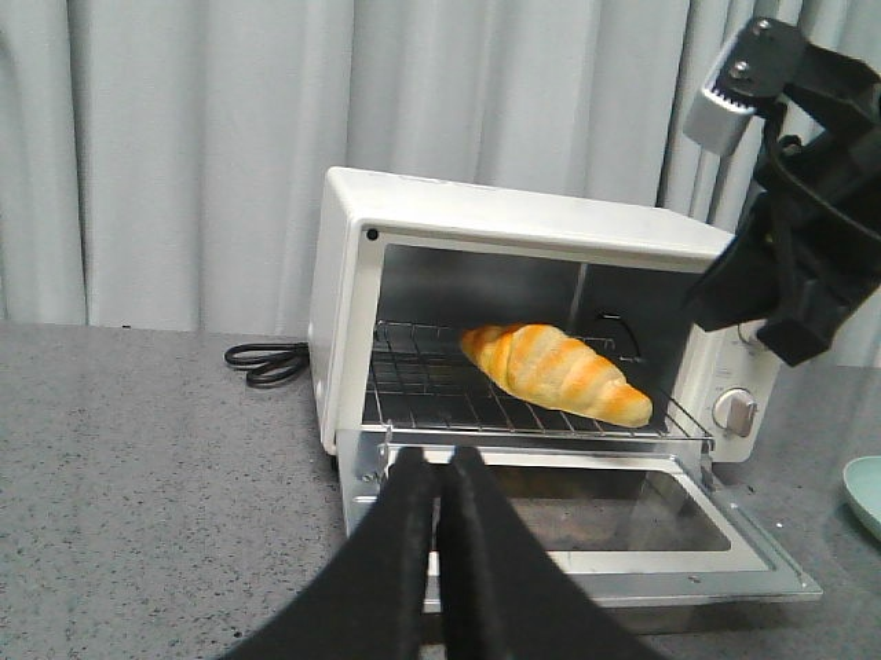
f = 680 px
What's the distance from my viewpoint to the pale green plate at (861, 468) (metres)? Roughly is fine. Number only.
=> 0.62
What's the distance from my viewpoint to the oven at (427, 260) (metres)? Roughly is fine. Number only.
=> 0.70
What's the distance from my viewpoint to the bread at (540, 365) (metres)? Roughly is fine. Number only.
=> 0.49
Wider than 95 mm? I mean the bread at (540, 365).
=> no
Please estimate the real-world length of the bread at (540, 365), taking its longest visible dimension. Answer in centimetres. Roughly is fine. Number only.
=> 15
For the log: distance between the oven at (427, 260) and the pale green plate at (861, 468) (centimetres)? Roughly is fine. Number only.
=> 45
